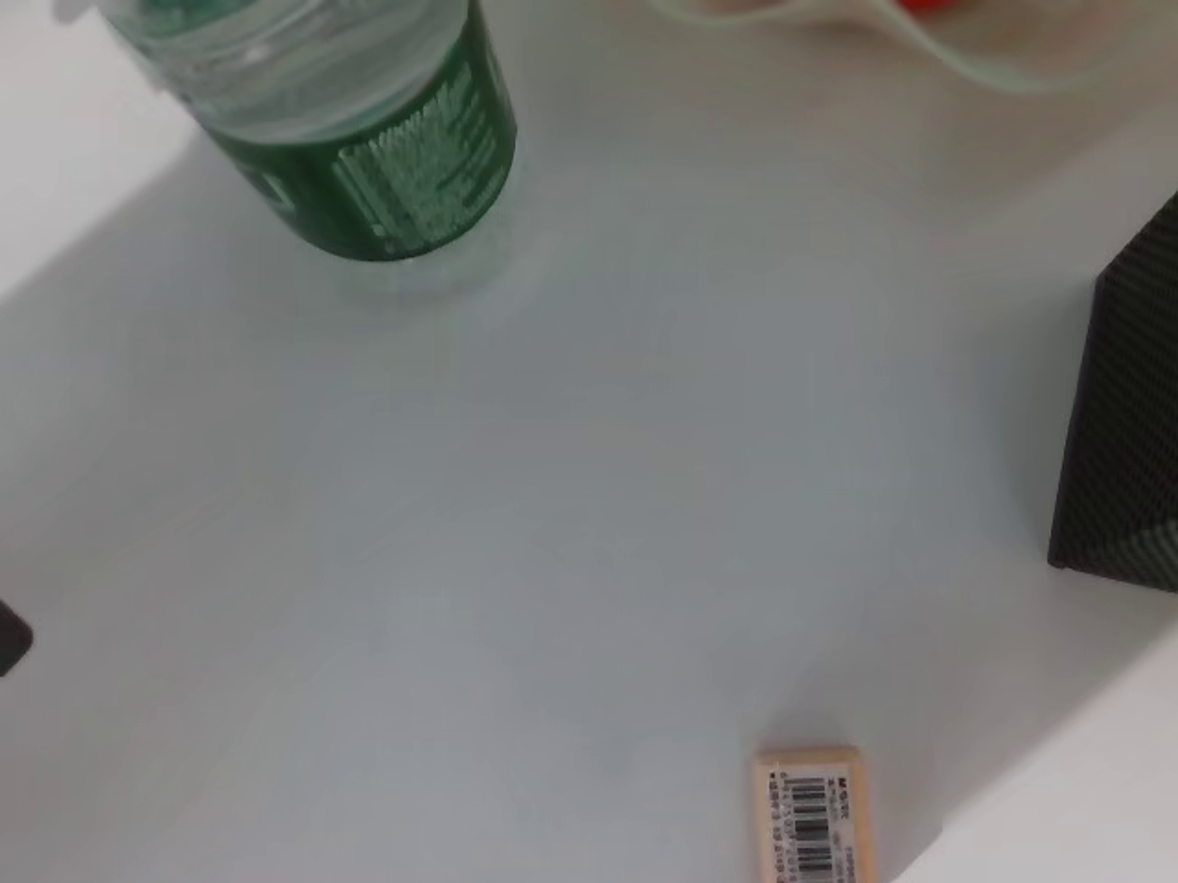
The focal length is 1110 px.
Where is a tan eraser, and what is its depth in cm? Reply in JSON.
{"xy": [812, 817], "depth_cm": 22.7}
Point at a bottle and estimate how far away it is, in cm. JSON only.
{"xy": [361, 111], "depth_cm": 19.4}
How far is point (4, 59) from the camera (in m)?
0.307
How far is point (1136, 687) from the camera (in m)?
0.239
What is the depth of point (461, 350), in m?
0.271
